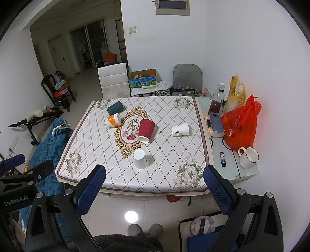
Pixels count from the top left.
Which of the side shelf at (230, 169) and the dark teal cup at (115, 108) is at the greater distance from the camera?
The dark teal cup
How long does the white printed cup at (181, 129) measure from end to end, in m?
0.096 m
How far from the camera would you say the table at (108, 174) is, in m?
0.538 m
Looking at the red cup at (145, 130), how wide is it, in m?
0.076 m
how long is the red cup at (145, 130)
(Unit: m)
0.132 m
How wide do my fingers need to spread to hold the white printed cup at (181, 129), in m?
0.066 m
